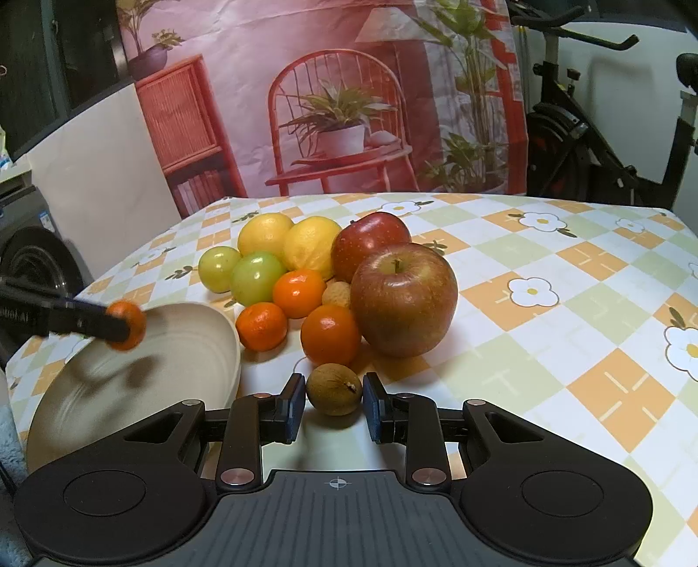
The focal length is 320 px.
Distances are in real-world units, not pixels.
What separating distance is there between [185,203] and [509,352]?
36.00 inches

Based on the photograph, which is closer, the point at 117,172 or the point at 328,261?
the point at 328,261

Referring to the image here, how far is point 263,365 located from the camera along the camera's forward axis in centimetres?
21.4

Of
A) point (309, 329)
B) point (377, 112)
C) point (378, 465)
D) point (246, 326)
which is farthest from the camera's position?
point (377, 112)

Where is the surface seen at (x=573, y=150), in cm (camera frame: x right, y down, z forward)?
(84.7, -54.7, 82.0)

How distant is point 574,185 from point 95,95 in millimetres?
1863

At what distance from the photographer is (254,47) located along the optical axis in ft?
2.153

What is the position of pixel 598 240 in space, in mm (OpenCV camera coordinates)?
(262, -64, 239)

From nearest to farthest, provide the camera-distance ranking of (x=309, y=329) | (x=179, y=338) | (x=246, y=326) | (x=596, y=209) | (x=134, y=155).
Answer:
(x=309, y=329), (x=246, y=326), (x=179, y=338), (x=596, y=209), (x=134, y=155)

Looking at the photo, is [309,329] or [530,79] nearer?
[309,329]

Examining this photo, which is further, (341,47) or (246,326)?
(341,47)

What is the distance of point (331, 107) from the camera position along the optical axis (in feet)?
2.632

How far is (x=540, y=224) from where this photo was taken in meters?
0.288

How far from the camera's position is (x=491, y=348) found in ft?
0.582

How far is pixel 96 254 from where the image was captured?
1.094m

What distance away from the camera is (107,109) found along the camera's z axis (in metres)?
0.829

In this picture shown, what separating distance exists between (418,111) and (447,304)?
93.9 cm

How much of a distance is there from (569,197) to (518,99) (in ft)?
1.354

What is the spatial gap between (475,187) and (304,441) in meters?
1.127

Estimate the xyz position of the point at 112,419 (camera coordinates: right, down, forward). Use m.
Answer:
(-0.164, 0.085, 0.189)

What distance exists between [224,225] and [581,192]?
1.179m

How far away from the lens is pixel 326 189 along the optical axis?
0.938 metres

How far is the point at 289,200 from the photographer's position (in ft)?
1.760
